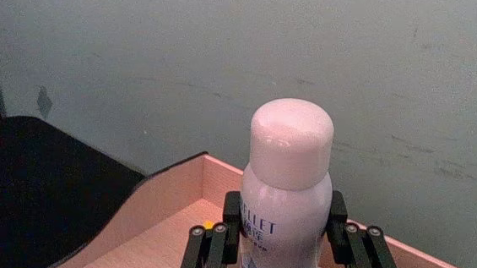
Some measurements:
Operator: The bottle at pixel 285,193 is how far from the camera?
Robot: The bottle at pixel 285,193 lies at roughly 5.1 in from the camera.
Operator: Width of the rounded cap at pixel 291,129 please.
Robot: From the image, the width of the rounded cap at pixel 291,129 is estimated at 1.2 in.
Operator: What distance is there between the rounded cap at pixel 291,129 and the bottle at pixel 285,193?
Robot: Taking depth into account, the rounded cap at pixel 291,129 and the bottle at pixel 285,193 are 1.1 in apart.
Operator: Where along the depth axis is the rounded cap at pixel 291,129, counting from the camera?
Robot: The image puts the rounded cap at pixel 291,129 at a depth of 4.8 in.
